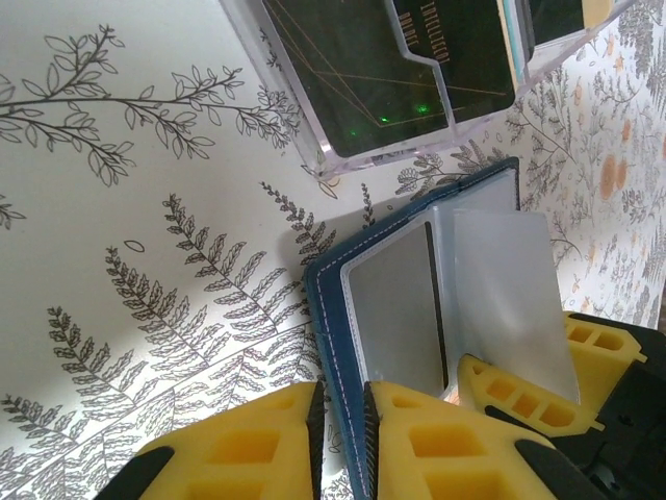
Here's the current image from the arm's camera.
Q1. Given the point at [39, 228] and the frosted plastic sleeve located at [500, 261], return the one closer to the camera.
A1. Weighing the point at [39, 228] against the frosted plastic sleeve located at [500, 261] for camera distance, the nearer is the point at [39, 228].

